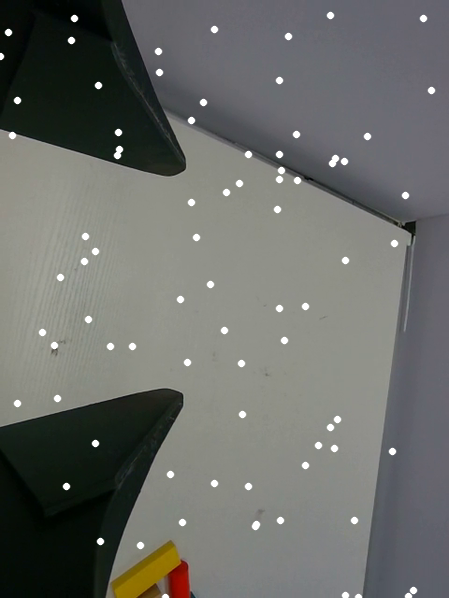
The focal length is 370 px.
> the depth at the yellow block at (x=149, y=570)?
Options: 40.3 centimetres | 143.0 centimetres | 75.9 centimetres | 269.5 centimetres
40.3 centimetres
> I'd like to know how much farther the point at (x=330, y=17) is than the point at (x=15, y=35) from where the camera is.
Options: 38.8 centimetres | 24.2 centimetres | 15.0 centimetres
24.2 centimetres
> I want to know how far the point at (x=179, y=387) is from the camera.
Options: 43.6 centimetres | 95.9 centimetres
43.6 centimetres
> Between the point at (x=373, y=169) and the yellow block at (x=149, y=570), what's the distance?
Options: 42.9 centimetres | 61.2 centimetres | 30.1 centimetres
61.2 centimetres
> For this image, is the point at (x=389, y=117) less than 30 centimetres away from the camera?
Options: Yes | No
No
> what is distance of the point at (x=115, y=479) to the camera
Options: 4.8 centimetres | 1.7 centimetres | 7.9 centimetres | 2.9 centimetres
7.9 centimetres
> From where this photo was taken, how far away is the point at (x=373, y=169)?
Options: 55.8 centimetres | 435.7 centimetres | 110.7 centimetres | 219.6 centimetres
55.8 centimetres
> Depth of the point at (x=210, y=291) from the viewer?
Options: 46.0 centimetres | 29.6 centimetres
46.0 centimetres
